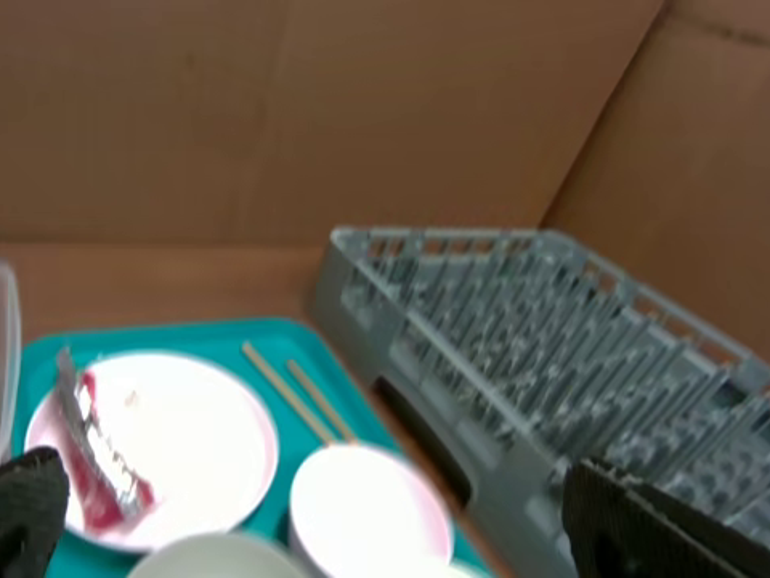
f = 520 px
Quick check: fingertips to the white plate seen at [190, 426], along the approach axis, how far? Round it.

0.27 m along the approach axis.

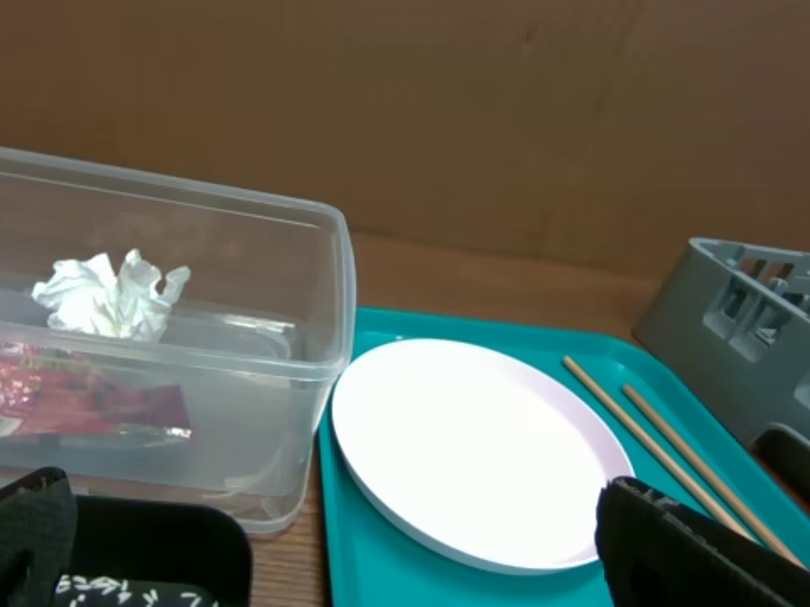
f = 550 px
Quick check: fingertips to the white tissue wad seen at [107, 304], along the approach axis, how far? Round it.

0.22 m along the approach axis.

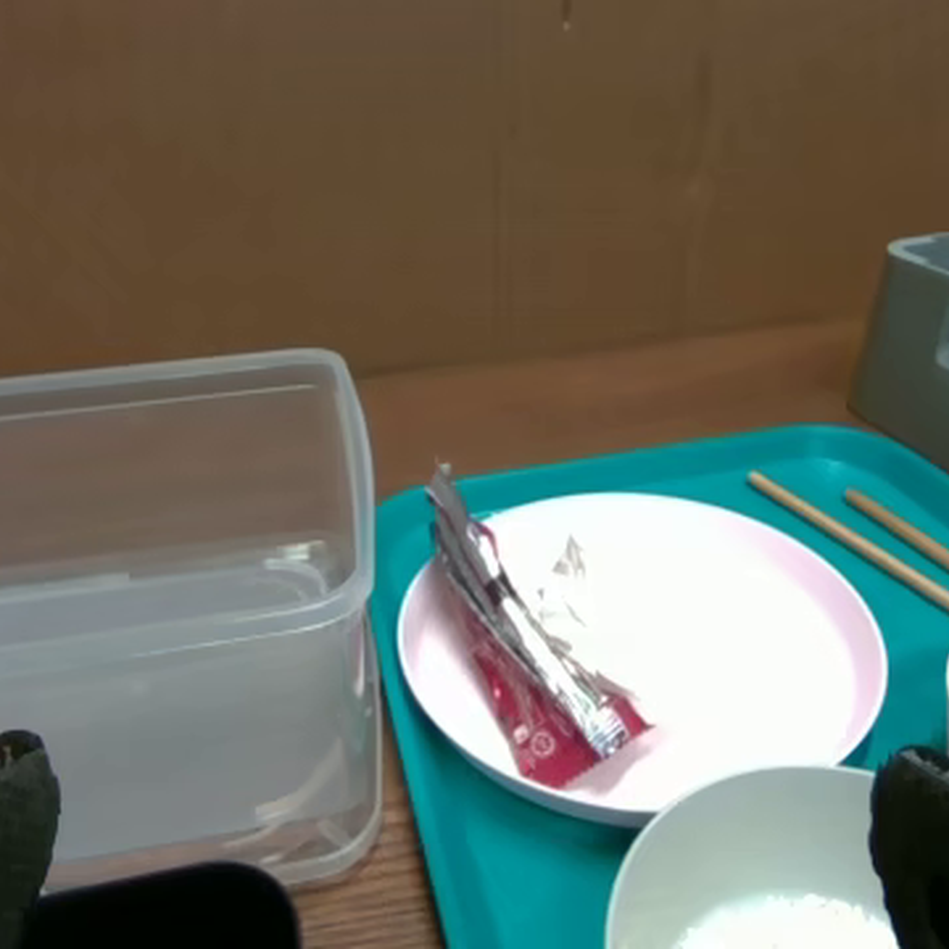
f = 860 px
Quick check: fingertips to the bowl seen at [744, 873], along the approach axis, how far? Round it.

0.10 m along the approach axis.

